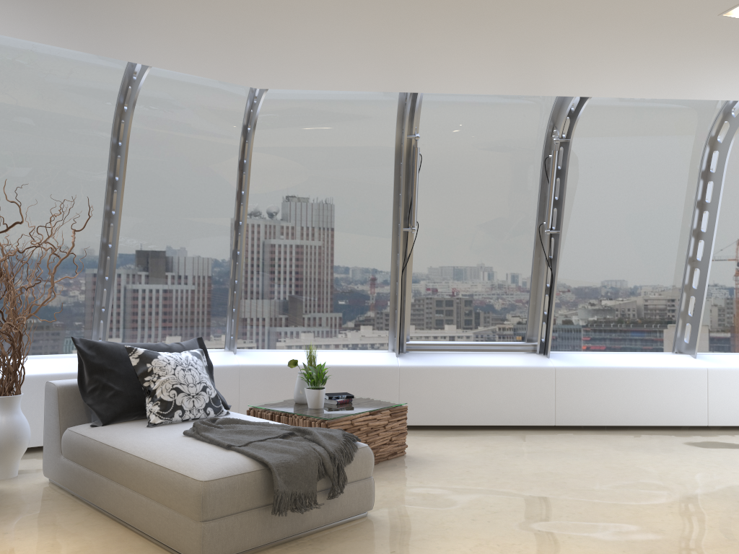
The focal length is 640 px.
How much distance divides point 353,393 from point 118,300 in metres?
2.37

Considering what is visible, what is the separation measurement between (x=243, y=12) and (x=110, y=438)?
261cm

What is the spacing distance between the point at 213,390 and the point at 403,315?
8.66 ft

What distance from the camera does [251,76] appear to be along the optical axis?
15.4 feet

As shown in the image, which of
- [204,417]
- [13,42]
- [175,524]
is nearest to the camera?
[175,524]

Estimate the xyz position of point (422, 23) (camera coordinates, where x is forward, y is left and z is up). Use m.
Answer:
(3.78, -0.31, 1.50)

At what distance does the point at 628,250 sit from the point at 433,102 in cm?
255

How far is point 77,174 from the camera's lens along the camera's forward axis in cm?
543

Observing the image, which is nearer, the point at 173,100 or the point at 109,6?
the point at 109,6

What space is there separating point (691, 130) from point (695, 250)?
1.22 meters

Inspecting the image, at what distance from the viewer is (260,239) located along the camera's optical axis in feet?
21.0

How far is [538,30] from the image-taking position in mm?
3859

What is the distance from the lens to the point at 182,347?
4.72 meters

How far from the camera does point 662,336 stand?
6843 millimetres

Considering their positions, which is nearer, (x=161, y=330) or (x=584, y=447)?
(x=584, y=447)

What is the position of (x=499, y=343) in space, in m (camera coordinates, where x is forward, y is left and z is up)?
(6.61, -1.35, -0.69)

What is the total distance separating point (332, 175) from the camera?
6274 millimetres

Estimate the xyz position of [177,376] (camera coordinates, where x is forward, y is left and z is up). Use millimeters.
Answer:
(4239, 1269, -657)

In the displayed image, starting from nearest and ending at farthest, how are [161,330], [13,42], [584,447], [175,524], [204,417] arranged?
[175,524], [204,417], [13,42], [584,447], [161,330]

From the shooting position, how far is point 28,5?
3597 millimetres

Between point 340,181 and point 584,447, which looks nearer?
point 584,447

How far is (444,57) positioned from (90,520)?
3.60m

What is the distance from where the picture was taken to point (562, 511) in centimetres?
386
